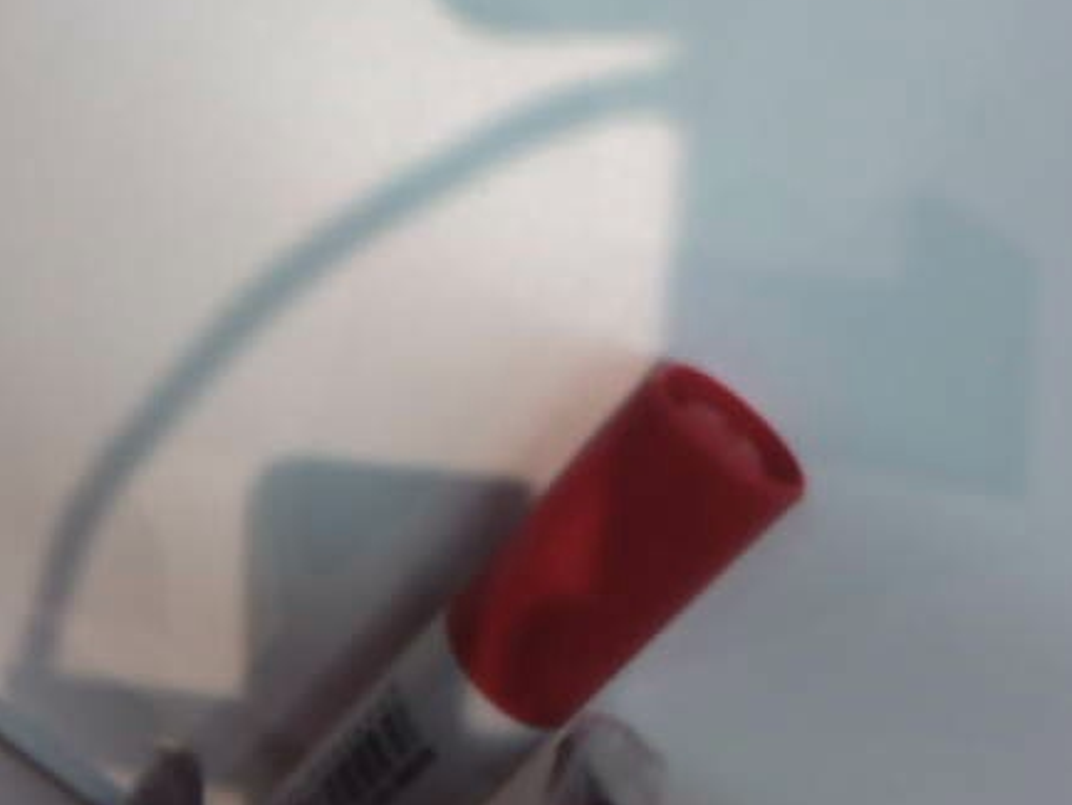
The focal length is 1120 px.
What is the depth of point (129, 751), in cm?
12.5
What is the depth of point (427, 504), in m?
0.11
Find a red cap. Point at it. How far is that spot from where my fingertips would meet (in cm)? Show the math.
Where the fingertips would meet: at (379, 752), depth ≈ 9.6 cm
Red cap: at (687, 476), depth ≈ 8.9 cm
Ahead = object depth - fingertip depth = 8.9 - 9.6 = -0.7 cm
Right of the fingertips ≈ 2.5 cm
Down from the fingertips ≈ -2.4 cm
Total distance = √(ahead² + right² + down²) = √((-0.7)² + 2.5² + (-2.4)²) = 3.5 cm
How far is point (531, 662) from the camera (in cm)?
9.5
